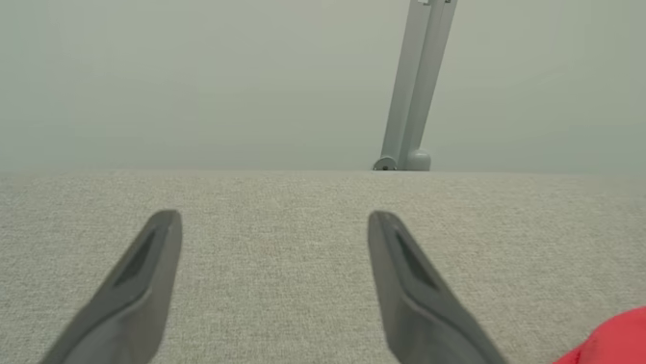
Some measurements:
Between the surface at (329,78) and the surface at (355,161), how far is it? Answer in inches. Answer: about 5.6 in
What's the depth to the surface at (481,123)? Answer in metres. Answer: about 0.775 m
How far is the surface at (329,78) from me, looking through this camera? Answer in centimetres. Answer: about 68.3 cm
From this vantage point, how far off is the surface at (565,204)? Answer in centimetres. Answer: about 41.1 cm
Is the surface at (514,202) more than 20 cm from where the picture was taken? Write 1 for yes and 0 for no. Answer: 1
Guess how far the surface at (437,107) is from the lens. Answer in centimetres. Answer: about 75.0 cm
